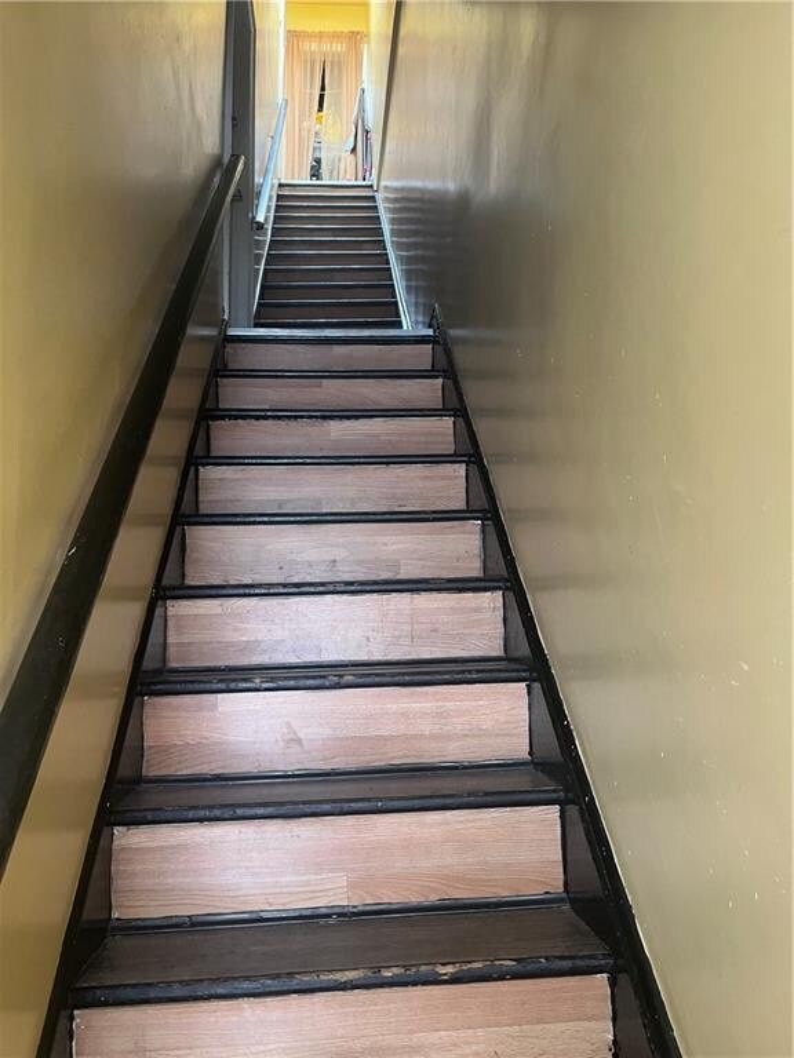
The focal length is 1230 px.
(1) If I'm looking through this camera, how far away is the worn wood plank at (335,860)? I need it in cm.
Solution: Close to 216.5 centimetres.
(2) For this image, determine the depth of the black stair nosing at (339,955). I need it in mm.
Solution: It's roughly 2053 millimetres from the lens.
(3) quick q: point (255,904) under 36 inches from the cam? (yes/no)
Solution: No.
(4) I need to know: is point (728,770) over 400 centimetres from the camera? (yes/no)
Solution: No.
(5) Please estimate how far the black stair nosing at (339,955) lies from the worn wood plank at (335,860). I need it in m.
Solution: Just about 0.171 metres.
